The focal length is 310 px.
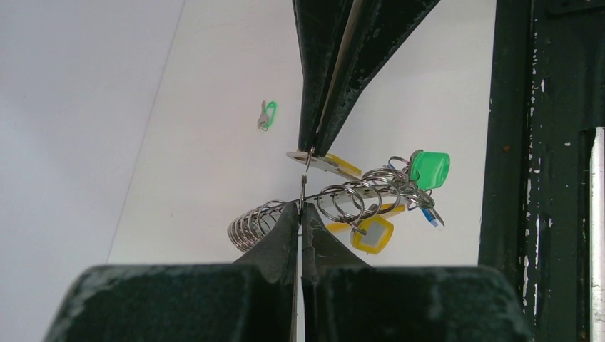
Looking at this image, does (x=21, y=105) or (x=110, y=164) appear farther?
(x=110, y=164)

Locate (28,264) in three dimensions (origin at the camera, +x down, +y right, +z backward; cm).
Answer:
(16.7, -50.4, -55.7)

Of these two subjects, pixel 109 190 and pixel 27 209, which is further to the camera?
pixel 109 190

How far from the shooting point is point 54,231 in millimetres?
586

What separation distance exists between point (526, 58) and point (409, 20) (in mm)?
370

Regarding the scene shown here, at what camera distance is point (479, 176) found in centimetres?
34.8

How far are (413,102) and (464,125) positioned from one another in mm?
73

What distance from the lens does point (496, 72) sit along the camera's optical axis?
14.54 inches

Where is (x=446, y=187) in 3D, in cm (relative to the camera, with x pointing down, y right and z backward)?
(1.7, 16.7, -36.2)

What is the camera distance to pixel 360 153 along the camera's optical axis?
429 millimetres

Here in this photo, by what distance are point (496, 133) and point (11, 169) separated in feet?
2.463

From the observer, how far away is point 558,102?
0.324 meters

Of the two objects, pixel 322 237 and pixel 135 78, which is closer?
pixel 322 237

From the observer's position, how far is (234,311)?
0.031 m

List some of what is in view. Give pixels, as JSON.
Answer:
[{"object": "keyring", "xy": [250, 226]}, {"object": "blue key", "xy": [428, 216]}]

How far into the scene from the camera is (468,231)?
34.0 centimetres

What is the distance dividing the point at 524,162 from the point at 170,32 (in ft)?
2.615

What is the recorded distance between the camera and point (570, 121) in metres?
0.314
